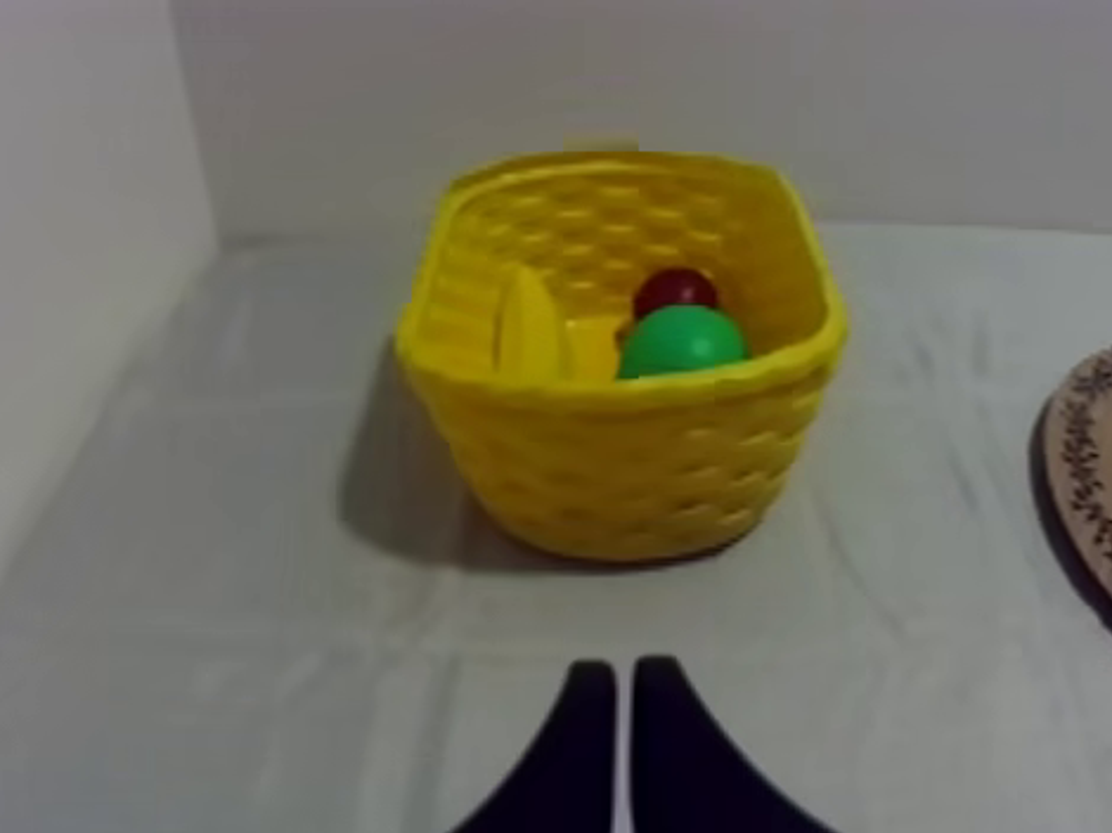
Checking the small red fruit against the yellow basket, the farther from the camera turns out to be the small red fruit.
The yellow basket is roughly 171 millimetres across.
